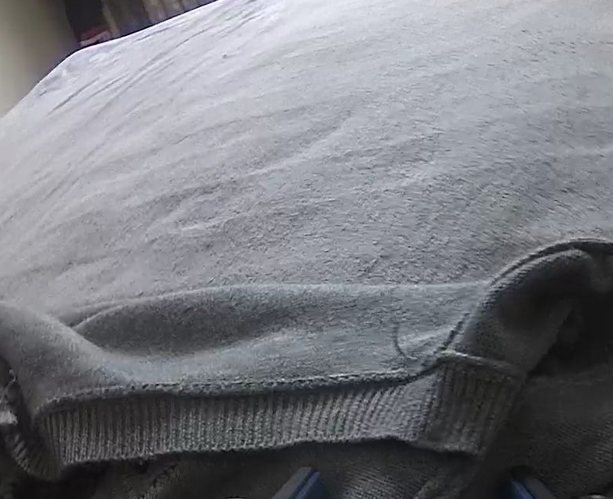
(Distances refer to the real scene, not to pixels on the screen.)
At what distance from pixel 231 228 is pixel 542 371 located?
0.811ft

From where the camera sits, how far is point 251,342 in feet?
0.626

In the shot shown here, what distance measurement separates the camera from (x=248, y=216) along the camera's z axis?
365 mm

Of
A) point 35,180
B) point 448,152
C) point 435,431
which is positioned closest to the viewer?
point 435,431

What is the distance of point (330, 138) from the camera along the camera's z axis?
41.4 cm

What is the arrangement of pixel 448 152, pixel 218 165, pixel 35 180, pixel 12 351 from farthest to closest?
pixel 35 180 → pixel 218 165 → pixel 448 152 → pixel 12 351

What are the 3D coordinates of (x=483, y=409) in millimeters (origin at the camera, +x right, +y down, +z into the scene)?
(41, 37, 128)

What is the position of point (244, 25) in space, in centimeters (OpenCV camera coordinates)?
(-12.0, -39.7, 97.3)

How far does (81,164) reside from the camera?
64.6 cm

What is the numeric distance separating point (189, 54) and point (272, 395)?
35.93 inches

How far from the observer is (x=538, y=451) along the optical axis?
0.410 ft

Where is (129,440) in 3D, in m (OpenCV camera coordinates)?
(-0.052, 0.052, 0.155)

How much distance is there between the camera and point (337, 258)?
290 mm

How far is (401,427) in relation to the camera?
0.429 feet

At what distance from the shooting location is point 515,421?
5.11 inches

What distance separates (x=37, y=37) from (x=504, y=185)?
8.445 feet

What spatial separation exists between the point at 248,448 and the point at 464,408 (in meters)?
0.056

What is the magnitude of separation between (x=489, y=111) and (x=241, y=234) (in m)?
0.176

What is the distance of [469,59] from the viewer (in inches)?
17.92

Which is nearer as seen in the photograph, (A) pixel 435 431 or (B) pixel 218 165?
(A) pixel 435 431

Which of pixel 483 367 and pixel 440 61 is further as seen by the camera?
pixel 440 61

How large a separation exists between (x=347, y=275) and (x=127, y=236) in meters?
0.212

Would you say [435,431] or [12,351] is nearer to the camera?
[435,431]
